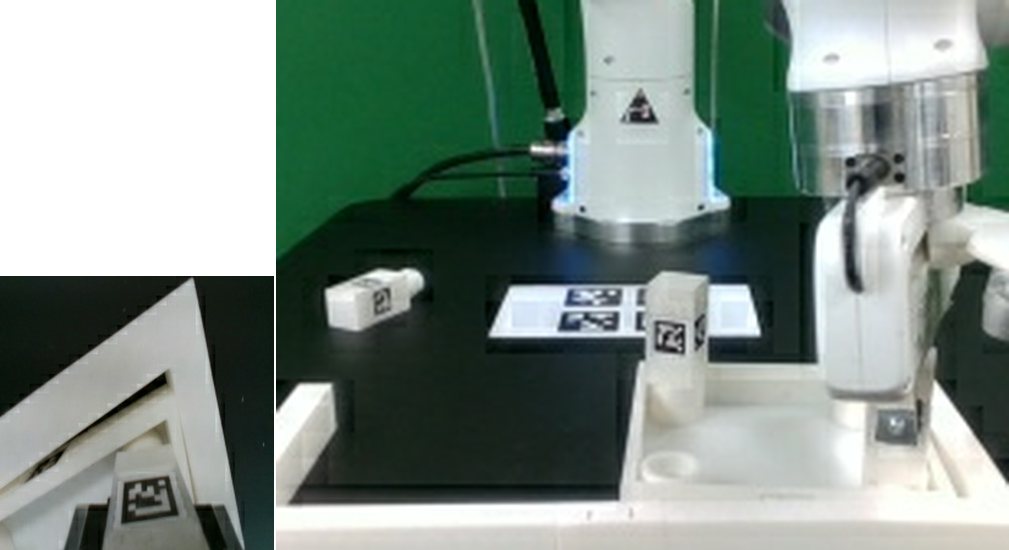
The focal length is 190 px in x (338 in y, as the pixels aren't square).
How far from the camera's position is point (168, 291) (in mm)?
126

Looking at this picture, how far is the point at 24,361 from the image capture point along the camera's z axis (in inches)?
5.09

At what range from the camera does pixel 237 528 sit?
4.52 inches

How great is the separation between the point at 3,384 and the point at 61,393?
5.6cm

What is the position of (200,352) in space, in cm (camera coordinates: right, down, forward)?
(3.3, -1.8, 10.3)

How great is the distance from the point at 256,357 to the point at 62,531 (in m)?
0.151

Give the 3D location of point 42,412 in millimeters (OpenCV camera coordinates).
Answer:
(-53, 0, 106)

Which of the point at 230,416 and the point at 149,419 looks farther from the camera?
the point at 230,416

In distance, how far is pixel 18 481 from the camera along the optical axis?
0.372 ft

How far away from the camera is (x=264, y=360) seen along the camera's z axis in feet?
0.436

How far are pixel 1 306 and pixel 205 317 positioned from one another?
13.3cm

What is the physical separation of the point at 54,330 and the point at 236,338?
0.121m

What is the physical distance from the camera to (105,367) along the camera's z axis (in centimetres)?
10.4

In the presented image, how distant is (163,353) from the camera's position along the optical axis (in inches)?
4.07

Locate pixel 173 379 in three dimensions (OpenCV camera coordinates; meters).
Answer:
(0.019, -0.010, 0.105)

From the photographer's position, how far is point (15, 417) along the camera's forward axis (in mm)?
106

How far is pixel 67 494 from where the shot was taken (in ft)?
0.446

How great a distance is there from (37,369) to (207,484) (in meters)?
0.116

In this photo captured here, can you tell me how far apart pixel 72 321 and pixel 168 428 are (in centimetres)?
7.4

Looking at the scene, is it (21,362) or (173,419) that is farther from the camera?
(21,362)
